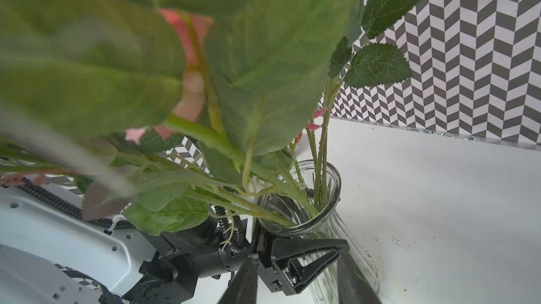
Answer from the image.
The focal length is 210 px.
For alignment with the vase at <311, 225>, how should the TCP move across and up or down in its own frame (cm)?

Right: 3.1 cm / down: 7.6 cm.

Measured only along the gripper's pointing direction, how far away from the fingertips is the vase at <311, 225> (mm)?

92 mm.

